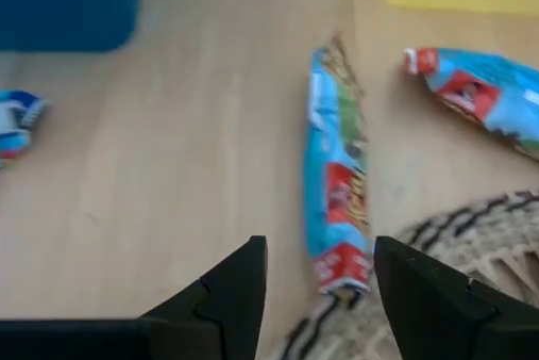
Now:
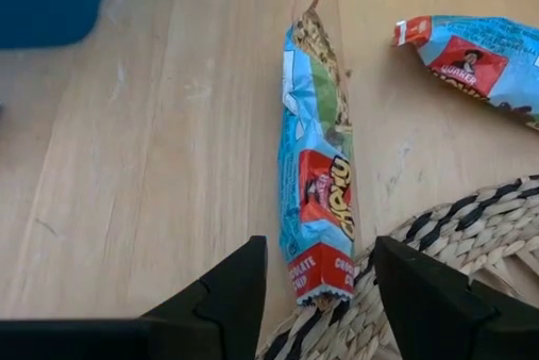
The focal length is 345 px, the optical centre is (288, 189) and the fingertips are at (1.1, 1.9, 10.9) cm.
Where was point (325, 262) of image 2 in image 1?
[347, 258]
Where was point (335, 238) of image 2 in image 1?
[355, 238]
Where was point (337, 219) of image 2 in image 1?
[356, 223]
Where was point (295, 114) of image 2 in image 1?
[320, 129]
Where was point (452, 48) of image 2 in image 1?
[455, 79]
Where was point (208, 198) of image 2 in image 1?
[241, 198]
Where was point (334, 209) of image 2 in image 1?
[353, 214]
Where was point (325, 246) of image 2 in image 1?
[347, 245]
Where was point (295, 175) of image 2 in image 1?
[320, 183]
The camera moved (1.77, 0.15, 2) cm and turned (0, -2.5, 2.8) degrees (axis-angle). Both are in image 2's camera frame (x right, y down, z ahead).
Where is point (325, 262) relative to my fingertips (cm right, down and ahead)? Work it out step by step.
In image 1: (347, 258)
Lens distortion: small
Without the rotation = (347, 258) rotated by (0, 2.5, -2.8) degrees = (366, 255)
Parallax in x = 366 − 325 = 41 px
Pixels from centre = 366 − 288 = 78 px
Depth = (focal length × move right − pixels from centre × move ahead) ÷ parallax = (345 × 1.77 − 78 × 2) ÷ 41 = (610.65 − 156) ÷ 41 = 454.65 ÷ 41 = 11.1 cm
Right of the camera = (x − centre x) × depth ÷ focal length = (325 − 288) × 11.1 ÷ 345 = 1.2 cm
Down from the camera = (y − centre y) × depth ÷ focal length = (262 − 189) × 11.1 ÷ 345 = 2.3 cm
From the fingertips = (right, down, depth) − fingertips = (1.2, 2.3, 11.1) − (1.1, 1.9, 10.9) = (0.1, 0.4, 0.2) cm
Between the fingers? yes
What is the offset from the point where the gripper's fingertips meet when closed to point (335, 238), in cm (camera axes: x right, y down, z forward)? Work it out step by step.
In image 1: (355, 238)
Lens distortion: small
Without the rotation = (355, 238) rotated by (0, 2.5, -2.8) degrees = (373, 235)
Parallax in x = 373 − 335 = 38 px
Pixels from centre = 373 − 288 = 85 px
Depth = (focal length × move right − pixels from centre × move ahead) ÷ parallax = (345 × 1.77 − 85 × 2) ÷ 38 = (610.65 − 170) ÷ 38 = 440.65 ÷ 38 = 11.6 cm
Right of the camera = (x − centre x) × depth ÷ focal length = (335 − 288) × 11.6 ÷ 345 = 1.6 cm
Down from the camera = (y − centre y) × depth ÷ focal length = (238 − 189) × 11.6 ÷ 345 = 1.6 cm
From the fingertips = (right, down, depth) − fingertips = (1.6, 1.6, 11.6) − (1.1, 1.9, 10.9) = (0.5, -0.3, 0.7) cm
Between the fingers? maybe
